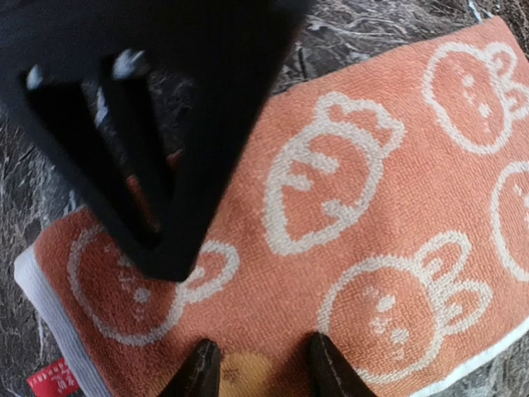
For the red tag at (55, 380) to get to the orange towel at (369, 227), it must be dragged across the image to the right.
Sliding the orange towel at (369, 227) over to the red tag at (55, 380) would move it in the image in this vertical direction: down.
